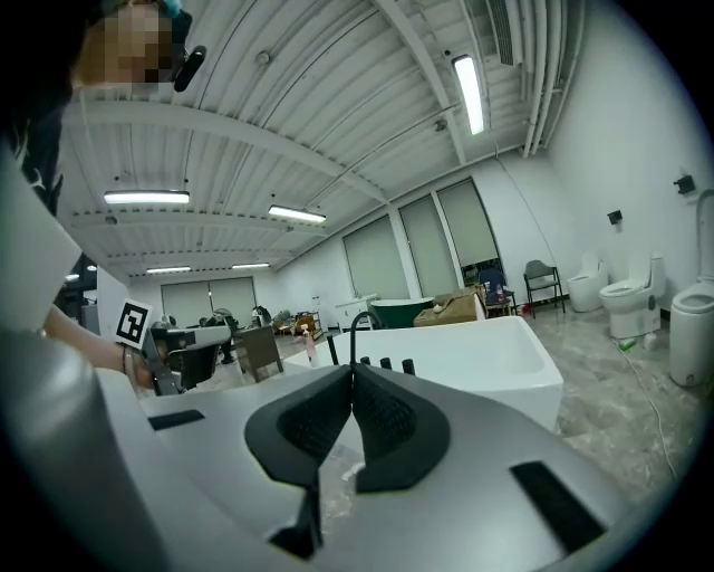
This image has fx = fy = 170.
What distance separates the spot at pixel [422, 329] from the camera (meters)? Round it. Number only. 1.2
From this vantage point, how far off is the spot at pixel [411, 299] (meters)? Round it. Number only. 3.4
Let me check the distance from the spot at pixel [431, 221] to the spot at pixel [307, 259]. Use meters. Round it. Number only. 3.8
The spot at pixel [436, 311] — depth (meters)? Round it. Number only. 2.0
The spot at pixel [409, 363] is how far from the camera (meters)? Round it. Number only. 0.6
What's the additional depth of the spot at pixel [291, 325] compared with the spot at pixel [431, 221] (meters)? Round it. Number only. 1.8
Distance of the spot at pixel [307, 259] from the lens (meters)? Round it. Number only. 5.4
